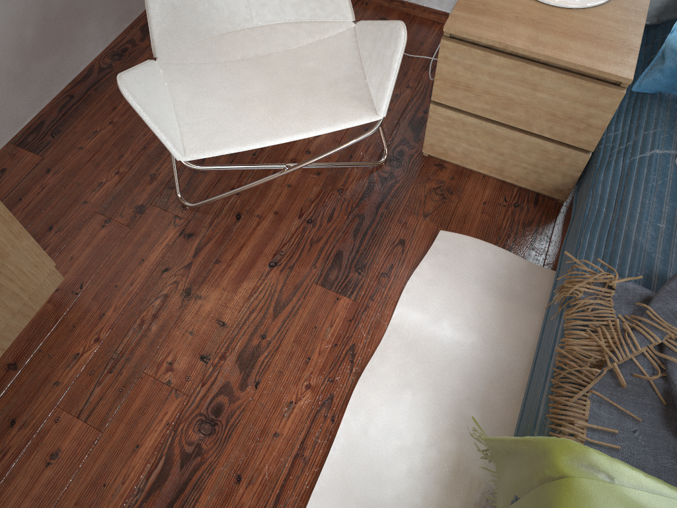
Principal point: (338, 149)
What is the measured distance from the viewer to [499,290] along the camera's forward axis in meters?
1.48

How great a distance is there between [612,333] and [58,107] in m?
1.73

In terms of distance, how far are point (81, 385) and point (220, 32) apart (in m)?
0.99

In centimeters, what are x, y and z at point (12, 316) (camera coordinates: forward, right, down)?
(123, -70, 36)

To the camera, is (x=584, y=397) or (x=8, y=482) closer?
(x=584, y=397)

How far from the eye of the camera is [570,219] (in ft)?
5.32

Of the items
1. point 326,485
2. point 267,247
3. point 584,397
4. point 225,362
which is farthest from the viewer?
point 267,247

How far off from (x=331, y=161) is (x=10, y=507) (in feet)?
3.67

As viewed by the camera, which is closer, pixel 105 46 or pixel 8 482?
pixel 8 482

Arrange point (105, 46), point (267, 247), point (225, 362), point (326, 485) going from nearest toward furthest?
1. point (326, 485)
2. point (225, 362)
3. point (267, 247)
4. point (105, 46)

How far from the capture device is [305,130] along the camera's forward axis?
1.42m

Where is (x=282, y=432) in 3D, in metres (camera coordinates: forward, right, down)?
(1.30, -0.13, 0.64)

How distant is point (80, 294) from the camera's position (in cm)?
150

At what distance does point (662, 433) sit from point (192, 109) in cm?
121

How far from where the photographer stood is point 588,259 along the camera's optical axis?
1.30m

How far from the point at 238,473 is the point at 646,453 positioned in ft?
2.65

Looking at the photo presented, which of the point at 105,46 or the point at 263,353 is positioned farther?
the point at 105,46

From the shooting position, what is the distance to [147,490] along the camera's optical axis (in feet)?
4.03

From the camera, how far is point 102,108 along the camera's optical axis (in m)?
1.90

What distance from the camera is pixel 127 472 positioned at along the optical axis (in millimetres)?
1250

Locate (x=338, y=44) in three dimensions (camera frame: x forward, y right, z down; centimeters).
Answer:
(164, 0, -30)

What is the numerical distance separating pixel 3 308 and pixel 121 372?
32cm

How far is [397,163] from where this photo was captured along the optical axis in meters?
1.75
